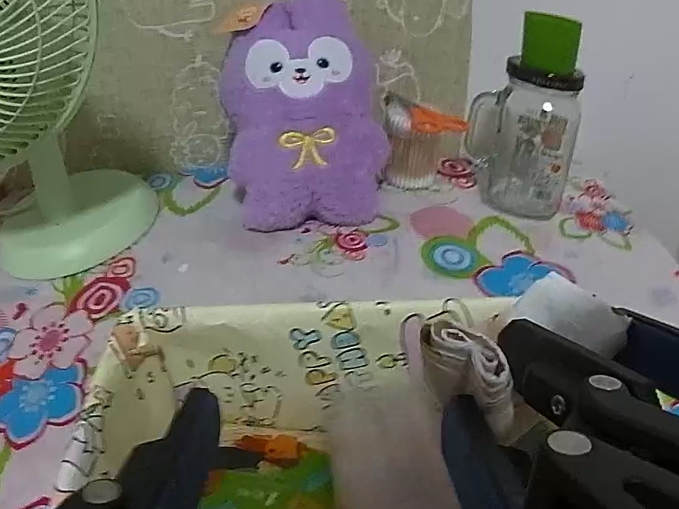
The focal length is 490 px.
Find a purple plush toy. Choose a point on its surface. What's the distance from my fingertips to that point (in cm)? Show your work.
Where the fingertips would meet: at (326, 400), depth ~ 13.1 cm
Purple plush toy: at (297, 78), depth ~ 37.5 cm
Forward = object depth - fingertip depth = 37.5 - 13.1 = 24.4 cm
Right of the fingertips ~ -2.4 cm
Down from the fingertips ~ -19.6 cm
Straight-line distance = sqrt(forward**2 + right**2 + down**2) = sqrt(24.4**2 + (-2.4)**2 + (-19.6)**2) = 31.4 cm
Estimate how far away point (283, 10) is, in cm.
40.0
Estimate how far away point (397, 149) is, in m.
0.44
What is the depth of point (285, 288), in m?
0.35
